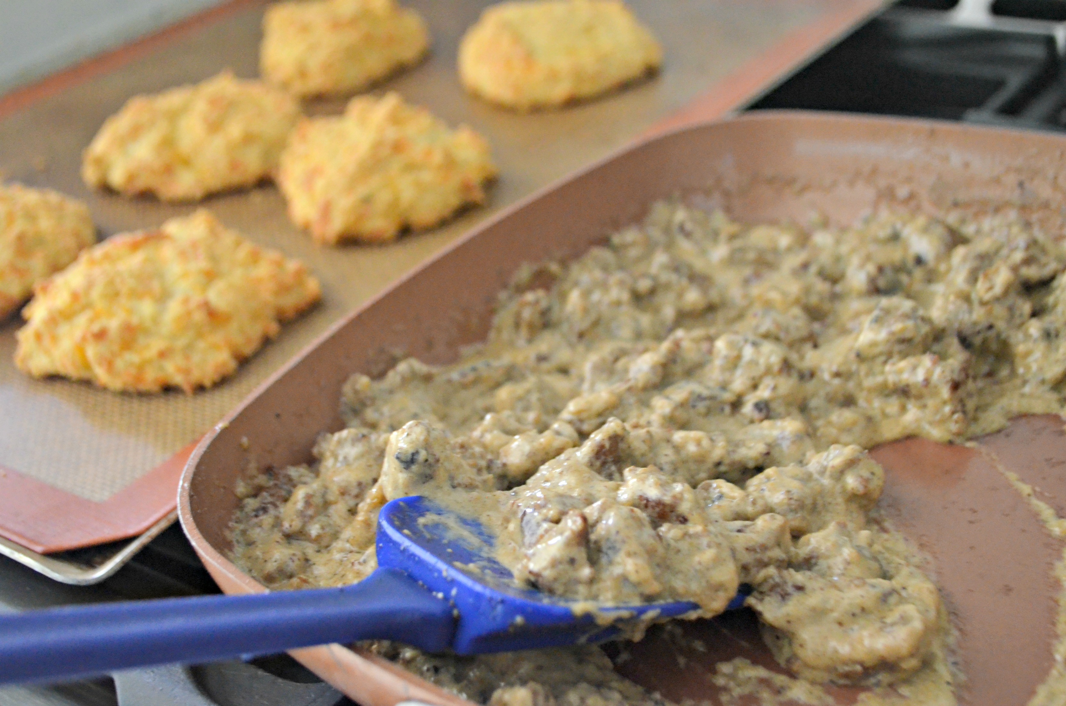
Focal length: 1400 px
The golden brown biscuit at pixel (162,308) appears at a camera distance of 0.385 metres.
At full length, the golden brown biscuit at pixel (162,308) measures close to 0.082 metres.
